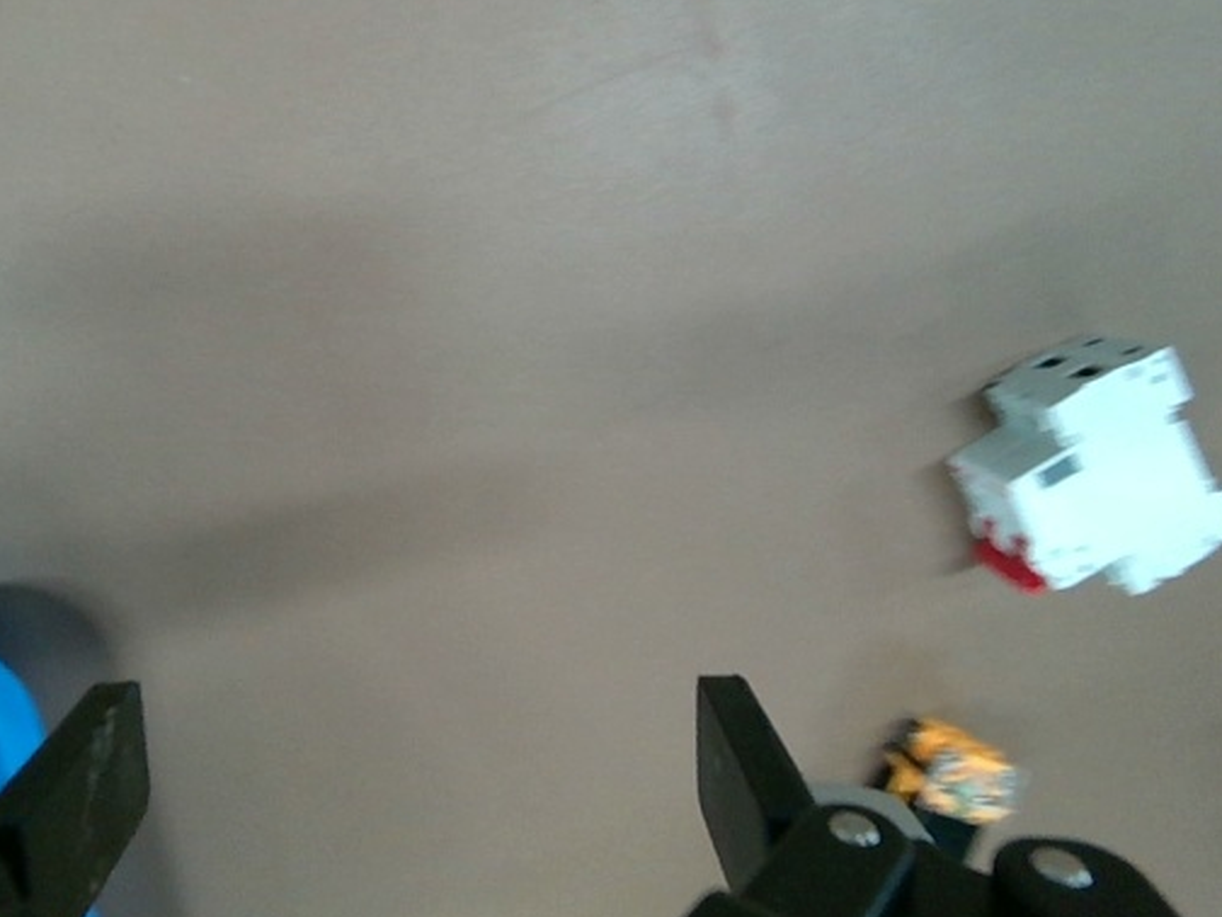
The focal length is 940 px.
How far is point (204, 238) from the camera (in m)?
0.30
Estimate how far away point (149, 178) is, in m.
0.30
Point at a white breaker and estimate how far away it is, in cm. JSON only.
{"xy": [1097, 471], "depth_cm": 30.3}
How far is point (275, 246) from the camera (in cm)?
30.4
